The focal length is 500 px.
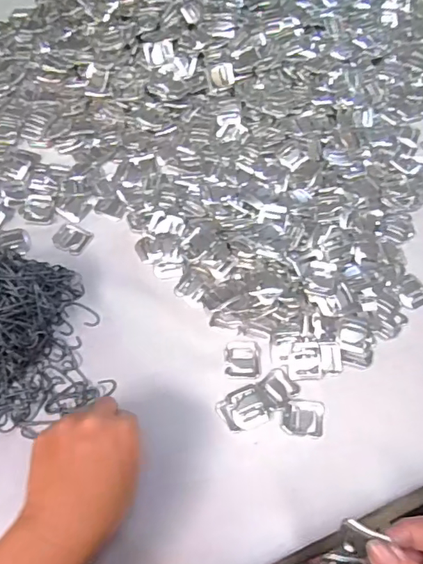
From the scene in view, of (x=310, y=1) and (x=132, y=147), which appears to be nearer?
(x=132, y=147)

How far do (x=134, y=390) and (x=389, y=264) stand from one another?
28.4 centimetres

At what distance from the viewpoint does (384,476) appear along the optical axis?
1.333ft

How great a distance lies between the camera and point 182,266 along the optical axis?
1.688 ft

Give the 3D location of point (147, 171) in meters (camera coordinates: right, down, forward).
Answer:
(-0.075, -0.129, 0.589)

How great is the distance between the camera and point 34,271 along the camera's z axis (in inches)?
17.48

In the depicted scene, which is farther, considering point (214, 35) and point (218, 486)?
point (214, 35)

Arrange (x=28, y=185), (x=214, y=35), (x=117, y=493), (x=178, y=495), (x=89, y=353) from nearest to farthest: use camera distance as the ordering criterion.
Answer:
(x=117, y=493) → (x=178, y=495) → (x=89, y=353) → (x=28, y=185) → (x=214, y=35)

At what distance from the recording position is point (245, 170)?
571 millimetres

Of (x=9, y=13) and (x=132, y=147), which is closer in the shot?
(x=132, y=147)

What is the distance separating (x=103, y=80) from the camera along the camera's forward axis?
634mm

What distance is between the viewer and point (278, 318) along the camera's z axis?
0.478 meters

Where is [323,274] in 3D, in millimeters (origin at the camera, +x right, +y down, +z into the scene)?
(105, -7, 474)

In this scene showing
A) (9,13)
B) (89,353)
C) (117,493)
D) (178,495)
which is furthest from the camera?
(9,13)

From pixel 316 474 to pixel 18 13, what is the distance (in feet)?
2.489

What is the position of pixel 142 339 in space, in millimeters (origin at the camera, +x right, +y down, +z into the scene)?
(-66, 55, 480)

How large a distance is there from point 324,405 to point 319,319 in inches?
3.10

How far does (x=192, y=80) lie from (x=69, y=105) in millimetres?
159

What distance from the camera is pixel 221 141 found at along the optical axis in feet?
2.000

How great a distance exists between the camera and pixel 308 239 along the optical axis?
49.8cm

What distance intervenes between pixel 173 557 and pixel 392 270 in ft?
1.100

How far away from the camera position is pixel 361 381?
0.455 m

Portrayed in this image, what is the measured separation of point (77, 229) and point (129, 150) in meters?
0.125
